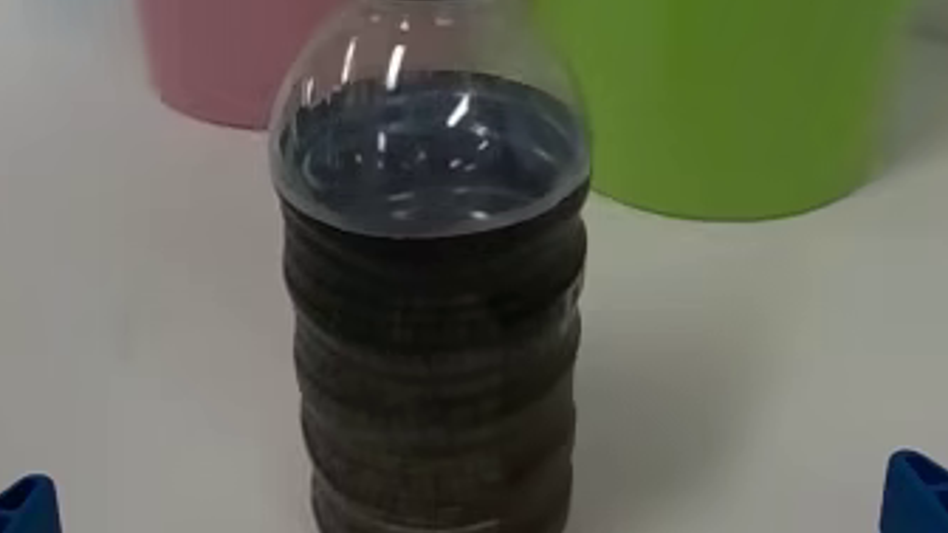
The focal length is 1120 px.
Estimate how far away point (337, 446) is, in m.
0.26
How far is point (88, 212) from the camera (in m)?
0.43
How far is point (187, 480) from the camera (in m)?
0.32
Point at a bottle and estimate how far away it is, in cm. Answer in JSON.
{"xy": [430, 249], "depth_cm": 21.6}
